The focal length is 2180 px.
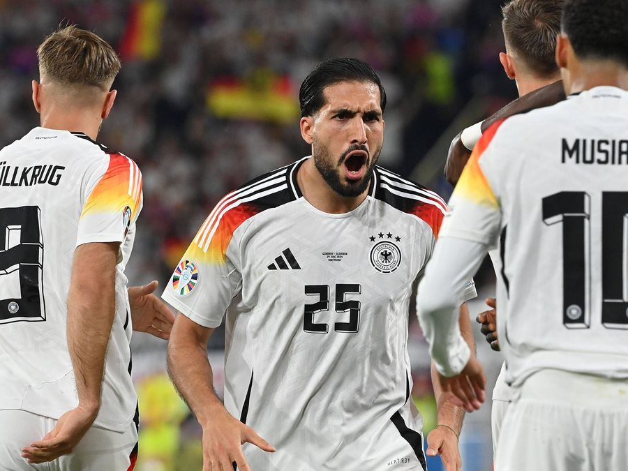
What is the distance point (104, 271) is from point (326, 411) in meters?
1.08

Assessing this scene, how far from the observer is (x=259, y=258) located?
8.92 m

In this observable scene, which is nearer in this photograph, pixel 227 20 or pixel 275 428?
pixel 275 428

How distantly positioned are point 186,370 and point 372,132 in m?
1.25

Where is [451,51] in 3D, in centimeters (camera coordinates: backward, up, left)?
(-3434, 291, -216)

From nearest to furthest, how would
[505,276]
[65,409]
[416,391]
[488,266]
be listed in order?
[505,276] → [65,409] → [416,391] → [488,266]

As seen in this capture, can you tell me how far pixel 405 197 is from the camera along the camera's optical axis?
9.29 m

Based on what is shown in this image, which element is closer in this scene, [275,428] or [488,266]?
[275,428]

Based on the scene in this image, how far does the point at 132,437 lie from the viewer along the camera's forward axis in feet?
29.6

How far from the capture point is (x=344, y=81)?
909 cm

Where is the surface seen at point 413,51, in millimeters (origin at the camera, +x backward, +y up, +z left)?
(-35010, 2953, -1600)

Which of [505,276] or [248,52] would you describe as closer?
[505,276]

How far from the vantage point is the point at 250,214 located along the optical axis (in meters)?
8.99

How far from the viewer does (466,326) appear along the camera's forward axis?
29.5 feet

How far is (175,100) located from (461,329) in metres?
26.2

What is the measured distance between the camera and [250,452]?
8.83 metres

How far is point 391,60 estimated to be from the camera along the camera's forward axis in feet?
115

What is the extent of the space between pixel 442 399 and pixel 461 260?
2594 mm

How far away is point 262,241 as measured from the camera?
894 cm

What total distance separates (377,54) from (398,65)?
609 millimetres

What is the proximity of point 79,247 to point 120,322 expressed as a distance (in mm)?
626

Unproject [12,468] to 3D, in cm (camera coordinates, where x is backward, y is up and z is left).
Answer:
(-845, -90, 117)

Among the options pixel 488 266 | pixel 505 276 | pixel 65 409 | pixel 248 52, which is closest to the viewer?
pixel 505 276
